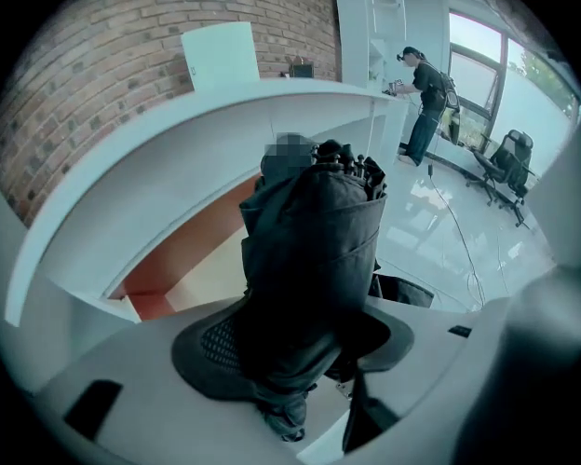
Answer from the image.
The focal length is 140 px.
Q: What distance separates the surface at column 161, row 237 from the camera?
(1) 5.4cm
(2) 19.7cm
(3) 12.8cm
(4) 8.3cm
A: 3
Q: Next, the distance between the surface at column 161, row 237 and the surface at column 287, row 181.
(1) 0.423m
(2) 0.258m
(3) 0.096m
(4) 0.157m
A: 4
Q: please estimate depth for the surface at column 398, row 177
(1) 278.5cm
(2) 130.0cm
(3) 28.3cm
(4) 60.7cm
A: 2
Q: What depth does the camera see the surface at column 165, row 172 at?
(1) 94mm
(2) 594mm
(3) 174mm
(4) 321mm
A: 1
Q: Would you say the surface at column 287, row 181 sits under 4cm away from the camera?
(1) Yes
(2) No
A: 2
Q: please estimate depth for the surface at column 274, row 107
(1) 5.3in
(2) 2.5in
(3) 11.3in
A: 1
